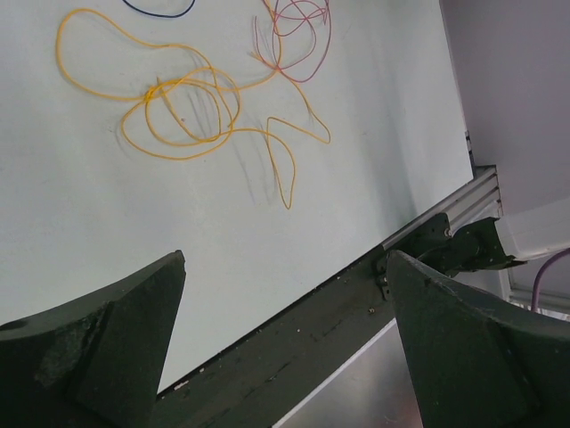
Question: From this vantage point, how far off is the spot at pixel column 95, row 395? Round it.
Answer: 8 cm

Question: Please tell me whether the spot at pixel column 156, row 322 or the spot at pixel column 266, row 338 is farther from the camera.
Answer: The spot at pixel column 266, row 338

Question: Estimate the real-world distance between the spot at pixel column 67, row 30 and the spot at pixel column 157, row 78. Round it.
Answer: 8 cm

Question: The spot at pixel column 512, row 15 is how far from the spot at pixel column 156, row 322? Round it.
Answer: 75 cm

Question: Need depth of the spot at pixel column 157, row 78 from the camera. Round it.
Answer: 34 cm

